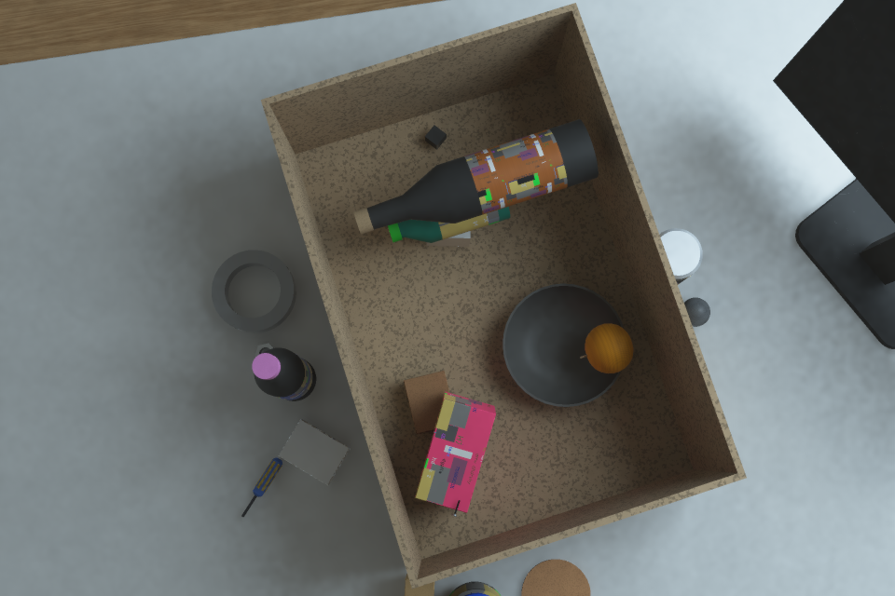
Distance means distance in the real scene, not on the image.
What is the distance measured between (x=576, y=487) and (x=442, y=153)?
1.631 feet

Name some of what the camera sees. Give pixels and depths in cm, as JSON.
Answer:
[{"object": "screwdriver", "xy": [265, 480], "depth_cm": 138.8}]

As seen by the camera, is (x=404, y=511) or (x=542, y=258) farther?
(x=542, y=258)

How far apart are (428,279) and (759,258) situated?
460 mm

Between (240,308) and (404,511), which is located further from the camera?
(240,308)

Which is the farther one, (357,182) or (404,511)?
(357,182)

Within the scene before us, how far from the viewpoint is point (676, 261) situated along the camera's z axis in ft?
4.338

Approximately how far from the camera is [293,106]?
128.4 cm

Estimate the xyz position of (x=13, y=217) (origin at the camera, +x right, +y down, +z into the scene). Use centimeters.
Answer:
(-60.6, -11.3, 145.5)

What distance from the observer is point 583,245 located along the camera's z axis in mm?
1446

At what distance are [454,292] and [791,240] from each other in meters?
0.474

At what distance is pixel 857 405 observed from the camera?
1.418 meters

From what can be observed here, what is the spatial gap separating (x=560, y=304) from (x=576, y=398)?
0.130 meters

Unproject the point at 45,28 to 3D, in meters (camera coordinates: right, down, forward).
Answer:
(-0.945, -0.634, 2.449)

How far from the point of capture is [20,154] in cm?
146.8

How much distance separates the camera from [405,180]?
1459mm

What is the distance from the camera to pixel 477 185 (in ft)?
4.125

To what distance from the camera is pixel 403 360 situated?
142.3cm
